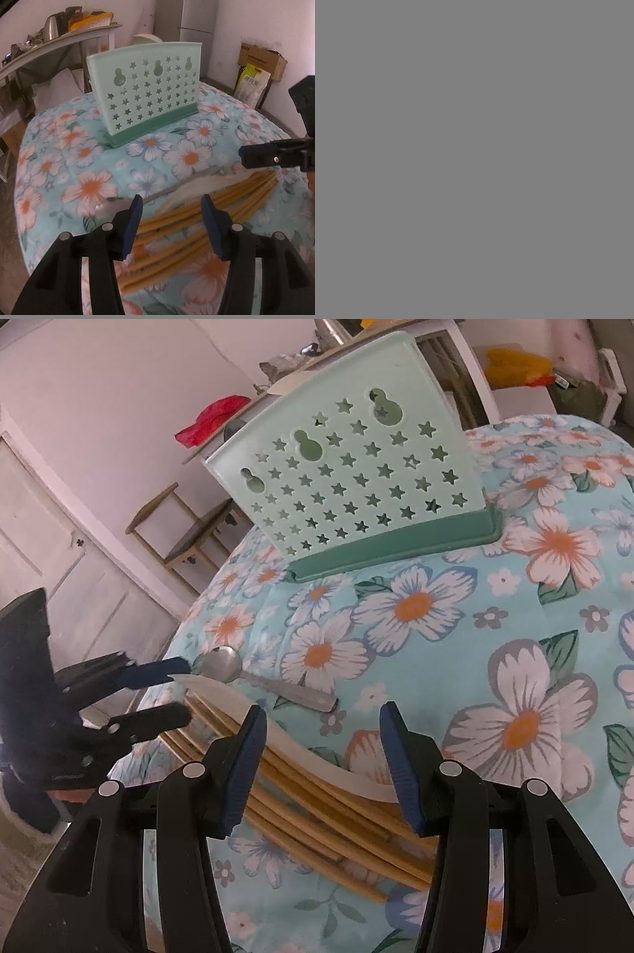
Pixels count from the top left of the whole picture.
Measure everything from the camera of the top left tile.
viewer distance to the flowered tablecloth @ (85, 154) - 205 mm
camera depth of the mint star-punched utensil holder @ (145, 89) - 197 mm
estimated depth of the point at (152, 200) - 159 mm
line length the flowered tablecloth @ (85, 154) to the point at (66, 139) - 67 mm
the point at (122, 42) distance from viewpoint - 1549 mm
